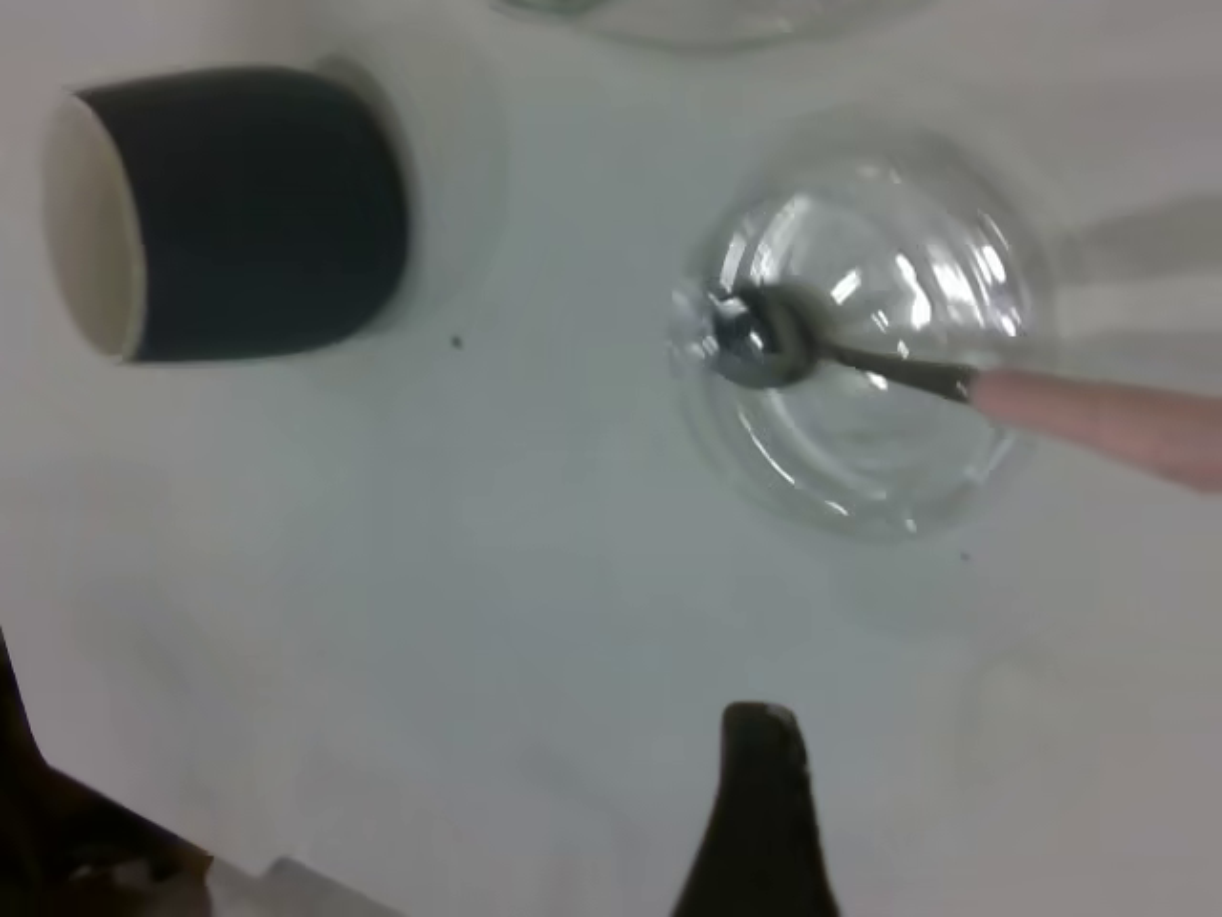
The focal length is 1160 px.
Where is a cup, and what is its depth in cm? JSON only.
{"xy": [226, 205], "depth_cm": 33.1}
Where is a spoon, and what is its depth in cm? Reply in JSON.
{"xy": [770, 339], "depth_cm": 28.2}
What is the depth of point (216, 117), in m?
0.340
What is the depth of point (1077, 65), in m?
0.219
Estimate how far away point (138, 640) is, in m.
0.672
